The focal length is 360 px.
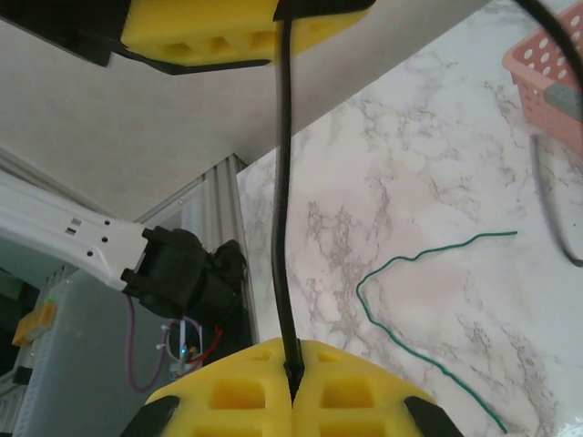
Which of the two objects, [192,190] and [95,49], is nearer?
[95,49]

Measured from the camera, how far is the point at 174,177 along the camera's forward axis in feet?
2.259

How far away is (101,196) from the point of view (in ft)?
2.267

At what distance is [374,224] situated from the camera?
41.3 cm

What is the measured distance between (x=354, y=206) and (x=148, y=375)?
363mm

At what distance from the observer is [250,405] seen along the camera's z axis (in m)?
0.073

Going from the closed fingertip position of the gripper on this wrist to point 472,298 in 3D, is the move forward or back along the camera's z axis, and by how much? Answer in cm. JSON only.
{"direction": "forward", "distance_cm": 22.0}

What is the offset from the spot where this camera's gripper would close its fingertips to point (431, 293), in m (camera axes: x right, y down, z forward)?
(0.130, 0.032, 0.242)

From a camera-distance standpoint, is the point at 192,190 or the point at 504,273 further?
the point at 192,190

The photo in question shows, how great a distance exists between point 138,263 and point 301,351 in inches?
12.63

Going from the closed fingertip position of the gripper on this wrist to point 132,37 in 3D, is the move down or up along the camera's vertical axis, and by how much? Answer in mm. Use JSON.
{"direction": "up", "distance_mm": 80}

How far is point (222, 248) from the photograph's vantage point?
47.0 cm

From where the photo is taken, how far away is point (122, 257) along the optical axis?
35.4 cm

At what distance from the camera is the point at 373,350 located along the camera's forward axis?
0.337 m

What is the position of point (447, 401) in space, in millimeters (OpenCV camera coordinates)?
(124, 143, 283)

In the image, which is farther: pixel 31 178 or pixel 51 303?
pixel 51 303

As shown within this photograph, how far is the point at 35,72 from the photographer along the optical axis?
0.521m

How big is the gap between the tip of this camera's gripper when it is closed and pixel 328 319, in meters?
0.298

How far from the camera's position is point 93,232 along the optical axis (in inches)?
13.71

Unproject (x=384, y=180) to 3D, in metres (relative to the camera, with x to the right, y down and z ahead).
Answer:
(0.114, -0.050, 0.440)

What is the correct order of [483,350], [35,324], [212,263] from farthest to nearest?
1. [35,324]
2. [212,263]
3. [483,350]

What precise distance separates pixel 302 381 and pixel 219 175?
24.54 inches

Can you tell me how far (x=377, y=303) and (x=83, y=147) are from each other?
1.820 feet

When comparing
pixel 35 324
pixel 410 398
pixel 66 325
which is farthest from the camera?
pixel 35 324

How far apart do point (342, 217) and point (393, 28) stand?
342 mm

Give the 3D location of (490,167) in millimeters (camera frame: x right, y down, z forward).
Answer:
(206, -55, 370)

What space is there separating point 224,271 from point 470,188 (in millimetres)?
291
